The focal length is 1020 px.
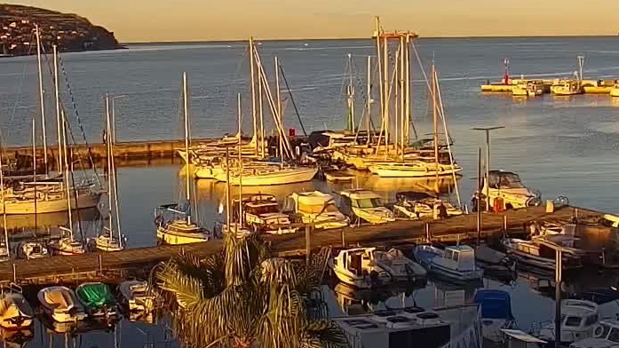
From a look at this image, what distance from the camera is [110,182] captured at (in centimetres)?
4419

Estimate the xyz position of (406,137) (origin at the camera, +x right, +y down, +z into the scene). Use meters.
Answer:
(5.86, -2.25, 62.32)

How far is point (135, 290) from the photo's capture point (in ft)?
99.7

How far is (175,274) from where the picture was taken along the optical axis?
9.12 m

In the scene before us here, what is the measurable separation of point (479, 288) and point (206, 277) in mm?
25076

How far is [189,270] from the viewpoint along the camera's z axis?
9.22 m

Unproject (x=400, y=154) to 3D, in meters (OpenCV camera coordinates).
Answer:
(5.26, -1.11, 59.20)

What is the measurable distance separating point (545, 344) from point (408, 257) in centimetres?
1263

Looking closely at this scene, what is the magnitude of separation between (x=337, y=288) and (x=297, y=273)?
81.8 feet

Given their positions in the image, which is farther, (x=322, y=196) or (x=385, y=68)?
(x=385, y=68)

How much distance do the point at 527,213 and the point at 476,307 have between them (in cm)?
1908

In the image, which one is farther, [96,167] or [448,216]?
[96,167]

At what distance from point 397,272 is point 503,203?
41.4 feet

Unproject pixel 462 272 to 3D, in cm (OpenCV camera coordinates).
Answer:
(503, 323, 3414)

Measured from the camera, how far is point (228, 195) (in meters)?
37.2

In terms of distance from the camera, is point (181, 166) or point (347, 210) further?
point (181, 166)

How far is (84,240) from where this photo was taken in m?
38.4

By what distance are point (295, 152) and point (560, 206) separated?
2328 centimetres

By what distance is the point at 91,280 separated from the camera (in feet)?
108

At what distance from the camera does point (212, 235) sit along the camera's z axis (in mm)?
40569

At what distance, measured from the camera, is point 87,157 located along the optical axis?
6640 centimetres

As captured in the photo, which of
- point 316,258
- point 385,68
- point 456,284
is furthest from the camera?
point 385,68

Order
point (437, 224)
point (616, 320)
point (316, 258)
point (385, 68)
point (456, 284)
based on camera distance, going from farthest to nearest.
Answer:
1. point (385, 68)
2. point (437, 224)
3. point (456, 284)
4. point (616, 320)
5. point (316, 258)
